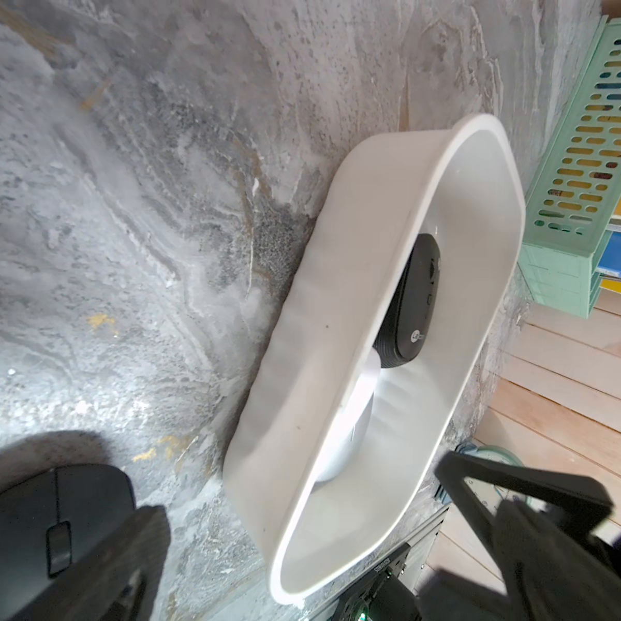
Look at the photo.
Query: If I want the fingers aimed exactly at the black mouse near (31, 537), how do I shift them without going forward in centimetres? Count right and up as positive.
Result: -10.2, -2.8
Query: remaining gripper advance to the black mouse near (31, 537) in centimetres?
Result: 1.2
